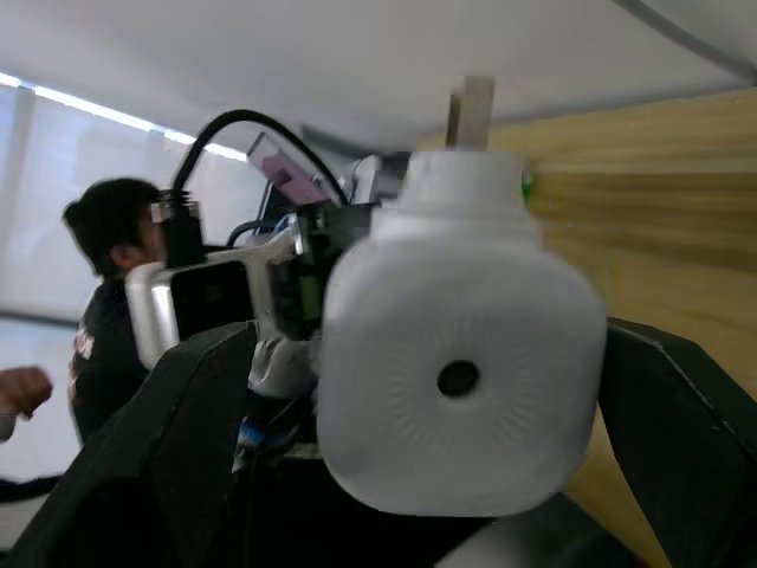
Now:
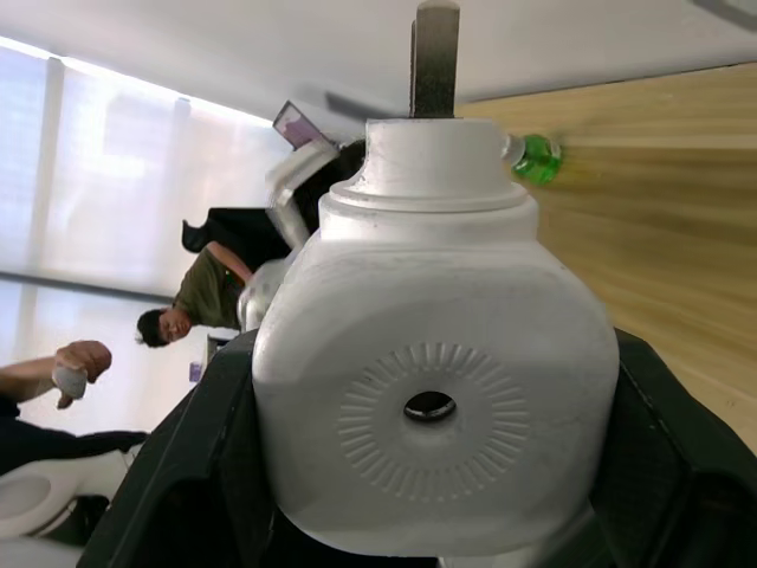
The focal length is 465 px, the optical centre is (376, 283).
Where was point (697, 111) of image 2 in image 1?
[657, 139]
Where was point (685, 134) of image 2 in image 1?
[647, 160]
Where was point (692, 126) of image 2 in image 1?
[654, 152]
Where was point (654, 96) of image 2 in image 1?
[617, 125]
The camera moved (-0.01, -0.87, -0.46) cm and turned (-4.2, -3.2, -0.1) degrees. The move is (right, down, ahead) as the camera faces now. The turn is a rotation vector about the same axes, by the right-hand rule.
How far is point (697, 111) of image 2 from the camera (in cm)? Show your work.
In image 1: (657, 139)
Lens distortion: small
Corrected for the turn = (657, 139) rotated by (4.2, 3.2, 0.1) degrees = (702, 95)
Shift in y = 95 - 111 = -16 px
Pixels from centre = 95 - 283 = -188 px
Depth = (focal length · move down - pixels from centre · move ahead) / shift = (465 · (-0.87) - (-188) · (-0.46)) / (-16) = (-404.55 - 86.48) / (-16) = -491.03 / (-16) = 30.7 cm
